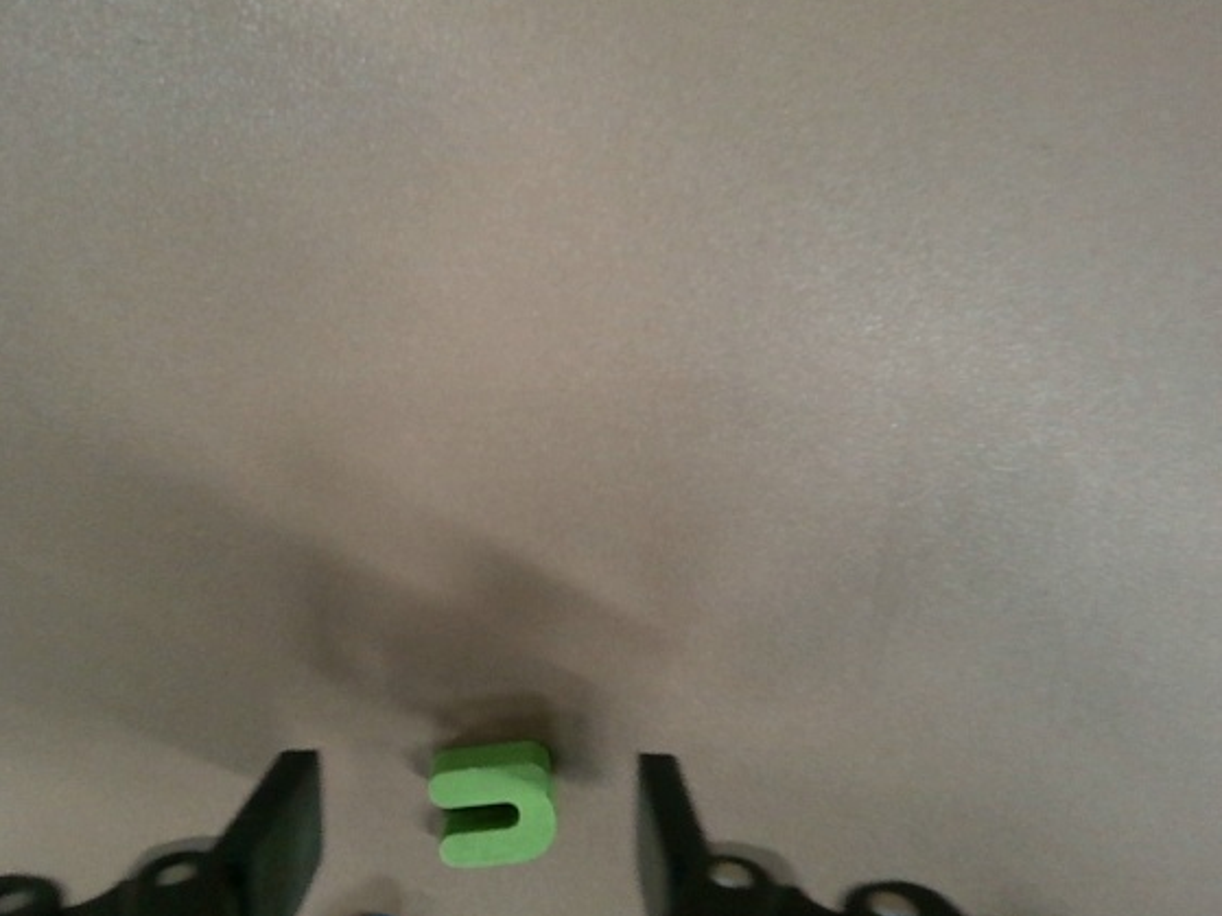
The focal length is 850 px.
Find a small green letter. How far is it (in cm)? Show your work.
Position in the image: (490, 801)
Edges: (488, 745), (500, 864)
Size in pixels = √((500 - 488)² + (864 - 745)²) = 120 px
Physical size ≈ 2.5 cm
Distance from the camera = focal length × physical size / size in pixels = 850 × 2.5 / 120 = 17.7 cm
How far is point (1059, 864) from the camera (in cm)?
18.0
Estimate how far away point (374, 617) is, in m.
0.160
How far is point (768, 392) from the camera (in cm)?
14.9
